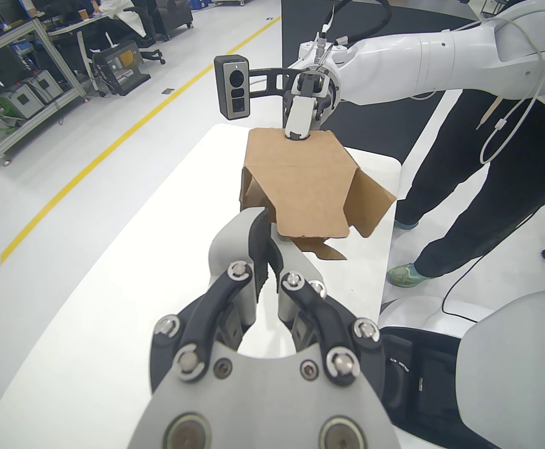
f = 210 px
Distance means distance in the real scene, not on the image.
Determine the distance from point (431, 122) to point (184, 154).

85 in

I need to know which is nearer the camera, point (124, 129) or point (203, 227).

point (203, 227)

is the camera less than 130 in away from point (184, 154)
(yes/no)

yes

What distance separates point (405, 71) from the camera?

11 in

Depth check: which is nearer the camera, point (79, 419) or point (329, 340)?

point (329, 340)

what depth is point (431, 122) at

67 in

Kindly provide the distance between point (203, 227) and point (124, 129).

82 in

